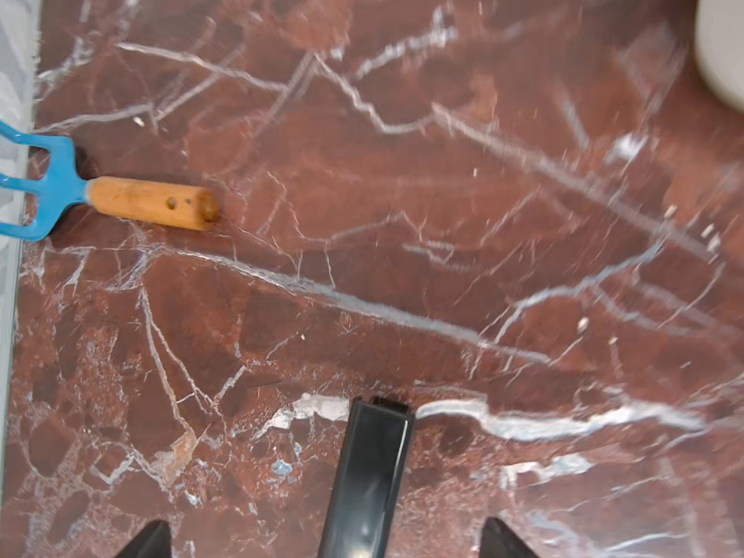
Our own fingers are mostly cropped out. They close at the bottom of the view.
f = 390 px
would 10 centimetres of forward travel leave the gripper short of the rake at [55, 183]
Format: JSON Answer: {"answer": true}
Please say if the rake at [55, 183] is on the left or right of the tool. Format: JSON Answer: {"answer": "left"}
